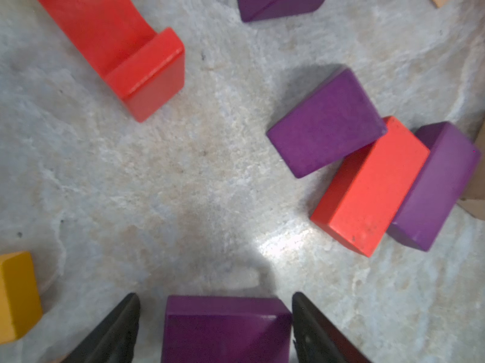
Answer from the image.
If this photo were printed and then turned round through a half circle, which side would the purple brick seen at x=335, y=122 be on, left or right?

left

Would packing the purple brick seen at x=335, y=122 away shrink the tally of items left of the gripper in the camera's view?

no

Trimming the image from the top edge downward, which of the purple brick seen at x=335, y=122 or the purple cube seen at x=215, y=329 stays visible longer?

the purple cube

